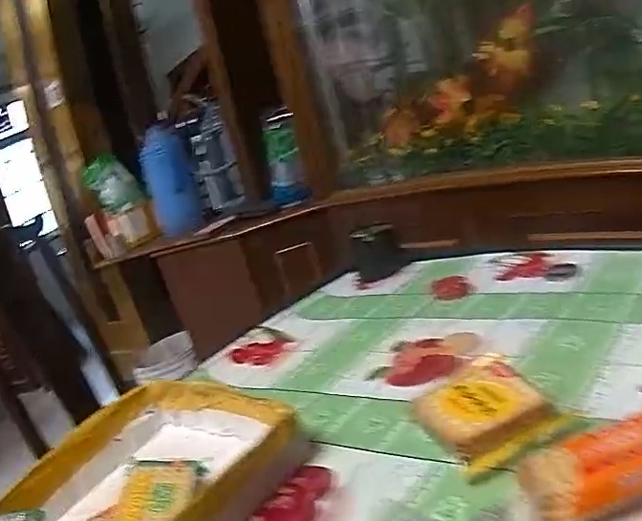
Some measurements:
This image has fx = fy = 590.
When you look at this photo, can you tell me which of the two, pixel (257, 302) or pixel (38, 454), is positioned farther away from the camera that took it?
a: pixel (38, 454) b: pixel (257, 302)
b
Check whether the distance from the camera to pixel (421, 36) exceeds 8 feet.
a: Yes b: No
b
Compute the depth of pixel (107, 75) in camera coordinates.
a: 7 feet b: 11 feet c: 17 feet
a
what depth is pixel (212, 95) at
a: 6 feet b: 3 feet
a
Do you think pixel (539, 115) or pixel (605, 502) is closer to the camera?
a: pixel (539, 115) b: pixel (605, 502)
b
